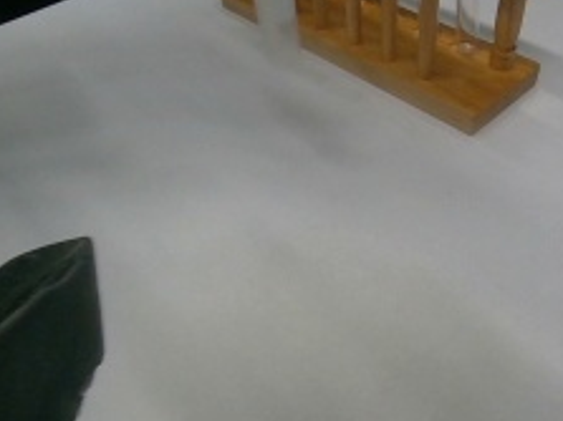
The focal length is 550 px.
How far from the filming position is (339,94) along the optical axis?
0.35 metres

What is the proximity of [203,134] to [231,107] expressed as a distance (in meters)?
0.03

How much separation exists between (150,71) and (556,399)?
32.4 cm

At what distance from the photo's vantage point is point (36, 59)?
424 mm

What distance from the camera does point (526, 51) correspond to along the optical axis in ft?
1.19

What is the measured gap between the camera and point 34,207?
0.32m

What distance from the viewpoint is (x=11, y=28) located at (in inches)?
18.12

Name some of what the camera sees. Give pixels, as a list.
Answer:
- wooden rack [405, 34]

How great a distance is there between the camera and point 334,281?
0.26 metres

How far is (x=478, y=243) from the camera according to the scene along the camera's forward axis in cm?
26.3

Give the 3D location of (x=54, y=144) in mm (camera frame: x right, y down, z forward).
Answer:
(-142, -41, 352)

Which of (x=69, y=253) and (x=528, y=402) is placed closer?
(x=69, y=253)

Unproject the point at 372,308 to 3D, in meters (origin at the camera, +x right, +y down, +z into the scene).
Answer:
(0.041, 0.045, 0.245)

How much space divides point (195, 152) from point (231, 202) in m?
0.05

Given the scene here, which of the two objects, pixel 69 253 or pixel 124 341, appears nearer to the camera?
pixel 69 253

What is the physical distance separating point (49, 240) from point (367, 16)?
256 mm

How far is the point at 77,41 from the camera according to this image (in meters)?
0.43

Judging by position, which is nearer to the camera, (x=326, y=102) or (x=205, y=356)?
(x=205, y=356)
